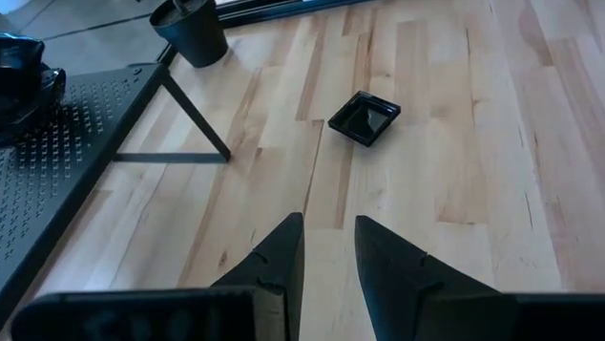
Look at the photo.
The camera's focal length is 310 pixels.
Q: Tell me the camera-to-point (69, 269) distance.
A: 39.6 centimeters or so.
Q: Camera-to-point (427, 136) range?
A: The depth is 34.8 centimeters.
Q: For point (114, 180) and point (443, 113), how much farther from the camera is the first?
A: It's 11.5 centimeters deeper.
